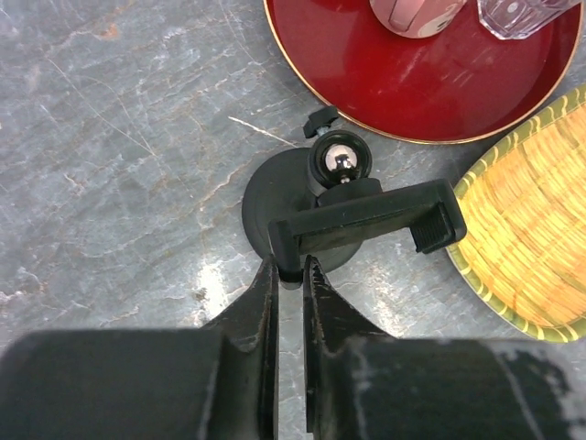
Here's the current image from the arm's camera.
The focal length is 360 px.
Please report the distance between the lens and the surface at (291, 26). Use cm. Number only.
33.2

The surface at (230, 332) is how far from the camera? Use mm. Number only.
77

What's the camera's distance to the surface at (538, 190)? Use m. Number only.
0.330

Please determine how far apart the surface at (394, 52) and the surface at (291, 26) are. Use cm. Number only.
10.0

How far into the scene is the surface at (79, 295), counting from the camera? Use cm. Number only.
30.2

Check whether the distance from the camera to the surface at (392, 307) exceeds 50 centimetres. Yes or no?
no

